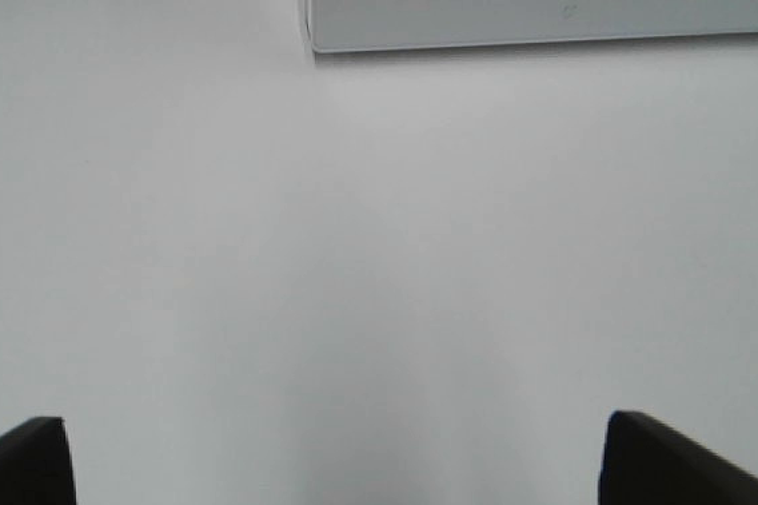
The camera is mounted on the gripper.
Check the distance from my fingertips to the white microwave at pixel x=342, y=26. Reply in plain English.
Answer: The white microwave at pixel x=342, y=26 lies roughly 35.4 cm from the fingertips.
